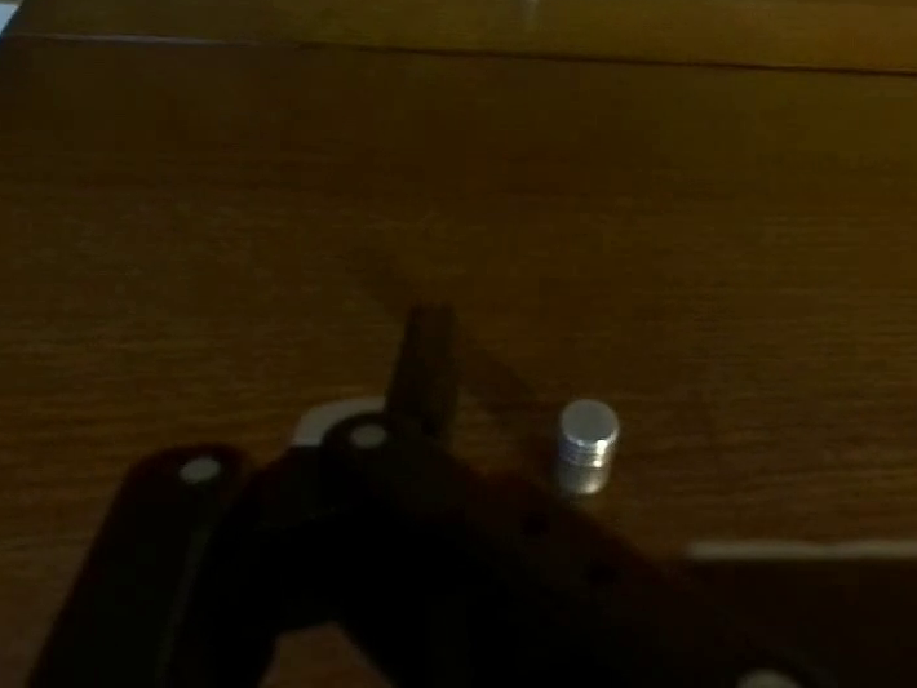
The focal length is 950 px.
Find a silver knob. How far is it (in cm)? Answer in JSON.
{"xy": [588, 443], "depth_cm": 18.7}
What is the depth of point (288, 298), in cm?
22.7
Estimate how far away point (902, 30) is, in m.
0.360
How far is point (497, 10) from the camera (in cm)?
34.4
